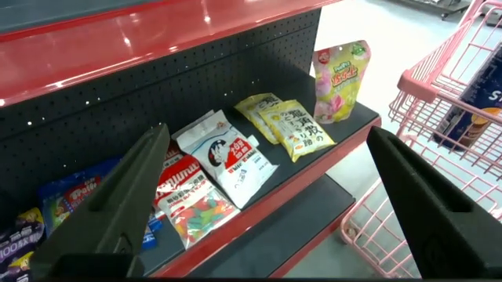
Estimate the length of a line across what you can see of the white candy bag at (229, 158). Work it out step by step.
Physical size ≈ 20.9 cm
Edges: (196, 125), (259, 188)
Apparent size = √((259 - 196)² + (188 - 125)²) = 89 px
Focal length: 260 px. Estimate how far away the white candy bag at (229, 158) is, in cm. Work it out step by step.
Depth = focal length × physical size / apparent size = 260 × 20.9 / 89 = 61.1 cm
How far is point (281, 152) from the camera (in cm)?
63.2
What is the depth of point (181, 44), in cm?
21.9
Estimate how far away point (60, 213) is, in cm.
47.8
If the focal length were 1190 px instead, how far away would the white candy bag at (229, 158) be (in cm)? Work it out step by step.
Depth = focal length × physical size / apparent size = 1190 × 20.9 / 89 = 279.4 cm
